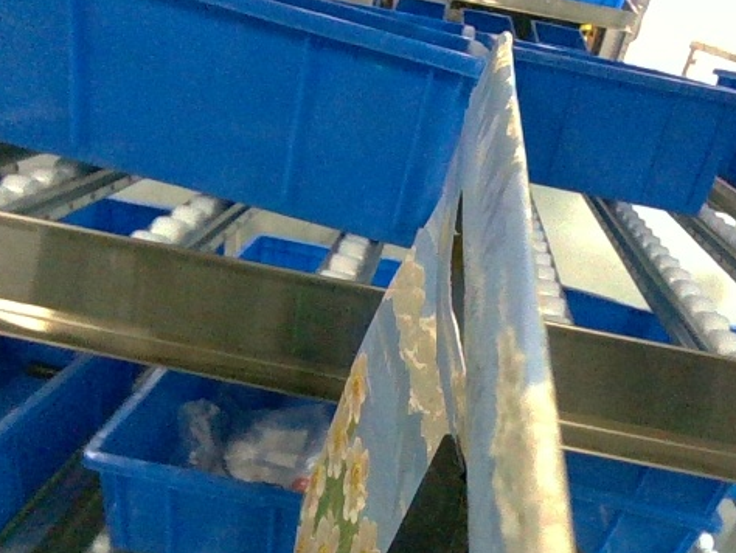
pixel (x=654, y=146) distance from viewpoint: 78 centimeters.
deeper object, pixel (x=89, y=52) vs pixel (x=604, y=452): Pixel (x=89, y=52).
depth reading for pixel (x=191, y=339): 46 centimeters.
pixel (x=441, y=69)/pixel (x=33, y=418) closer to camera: Pixel (x=441, y=69).
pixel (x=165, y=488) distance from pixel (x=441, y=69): 62 centimeters.
